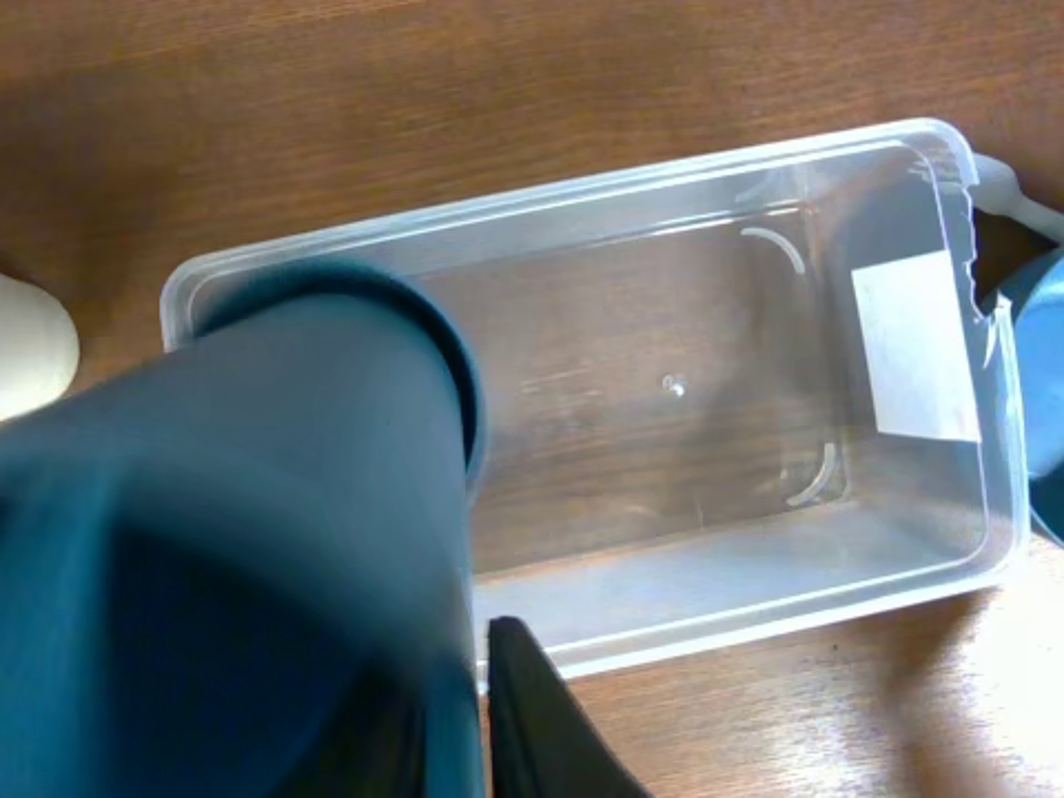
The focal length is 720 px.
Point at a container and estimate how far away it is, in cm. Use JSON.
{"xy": [754, 479], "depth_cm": 37.6}
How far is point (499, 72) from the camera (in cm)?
36.4
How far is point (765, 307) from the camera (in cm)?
37.1
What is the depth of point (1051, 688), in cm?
38.6
